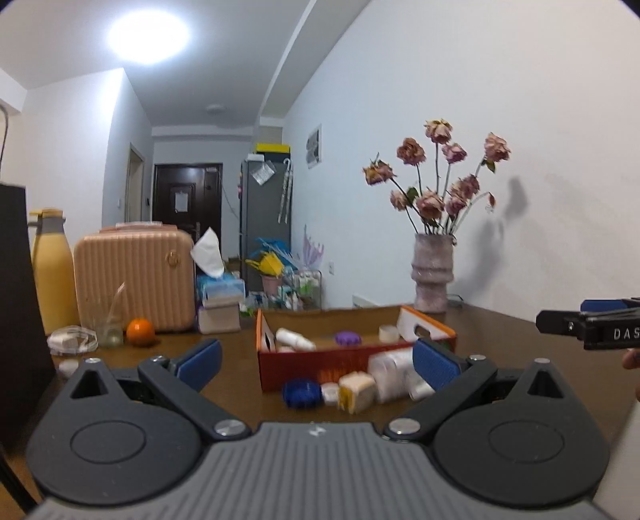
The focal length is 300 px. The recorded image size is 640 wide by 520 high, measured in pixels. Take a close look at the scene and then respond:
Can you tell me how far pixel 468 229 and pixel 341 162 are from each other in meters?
1.242

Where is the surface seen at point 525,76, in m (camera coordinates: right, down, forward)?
(0.633, -0.586, 0.614)

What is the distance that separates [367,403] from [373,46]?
1891 millimetres

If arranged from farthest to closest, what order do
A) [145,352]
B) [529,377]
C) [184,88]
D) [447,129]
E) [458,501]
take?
[184,88]
[447,129]
[145,352]
[529,377]
[458,501]

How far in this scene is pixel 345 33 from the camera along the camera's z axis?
1775 millimetres

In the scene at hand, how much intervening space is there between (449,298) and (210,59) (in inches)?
115.81

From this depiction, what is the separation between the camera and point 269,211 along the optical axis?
321.9 centimetres

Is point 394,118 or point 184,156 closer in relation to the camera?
point 394,118

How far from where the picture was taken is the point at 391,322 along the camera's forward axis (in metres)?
0.669

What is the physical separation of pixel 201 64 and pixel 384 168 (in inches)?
111.45

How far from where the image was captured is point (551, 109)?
0.565m

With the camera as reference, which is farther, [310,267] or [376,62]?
[310,267]

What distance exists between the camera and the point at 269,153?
324.9 cm

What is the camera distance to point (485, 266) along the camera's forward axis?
89.0 centimetres

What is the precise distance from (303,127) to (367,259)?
5.956 ft

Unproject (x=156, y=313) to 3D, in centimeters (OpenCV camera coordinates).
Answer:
(-36.8, 10.6, 59.8)

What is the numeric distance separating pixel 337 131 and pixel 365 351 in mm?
1958

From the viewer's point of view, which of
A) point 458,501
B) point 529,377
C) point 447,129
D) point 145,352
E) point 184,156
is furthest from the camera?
point 184,156

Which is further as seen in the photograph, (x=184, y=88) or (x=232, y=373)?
(x=184, y=88)

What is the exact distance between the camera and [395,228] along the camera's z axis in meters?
1.425

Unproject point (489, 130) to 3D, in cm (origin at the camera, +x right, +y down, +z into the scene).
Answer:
(57.1, -46.0, 81.3)

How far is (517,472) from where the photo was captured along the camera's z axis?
0.123 feet

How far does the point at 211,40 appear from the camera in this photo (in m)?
1.962
